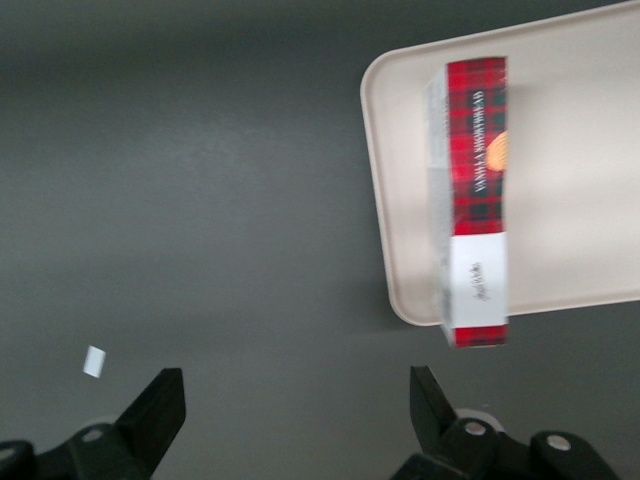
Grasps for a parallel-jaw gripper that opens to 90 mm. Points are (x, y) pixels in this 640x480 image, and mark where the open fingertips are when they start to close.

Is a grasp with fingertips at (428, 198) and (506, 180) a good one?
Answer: Yes

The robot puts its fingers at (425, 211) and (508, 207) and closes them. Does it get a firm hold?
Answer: Yes

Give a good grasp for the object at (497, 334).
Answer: [[428, 215], [505, 208]]

